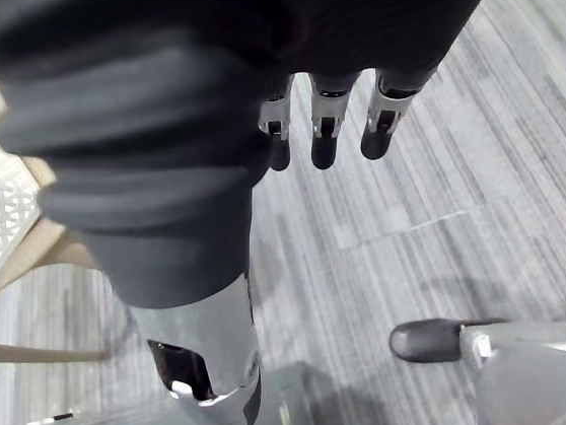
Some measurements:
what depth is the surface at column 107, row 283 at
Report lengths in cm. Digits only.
79.2
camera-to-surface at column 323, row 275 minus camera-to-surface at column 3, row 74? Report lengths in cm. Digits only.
56.1
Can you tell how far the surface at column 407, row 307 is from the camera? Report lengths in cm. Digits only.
53.1
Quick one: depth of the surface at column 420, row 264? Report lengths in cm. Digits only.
55.0
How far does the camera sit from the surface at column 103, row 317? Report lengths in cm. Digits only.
76.0
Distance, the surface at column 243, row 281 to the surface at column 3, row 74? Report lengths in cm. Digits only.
4.7
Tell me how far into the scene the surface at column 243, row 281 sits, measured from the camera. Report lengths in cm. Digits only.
6.0
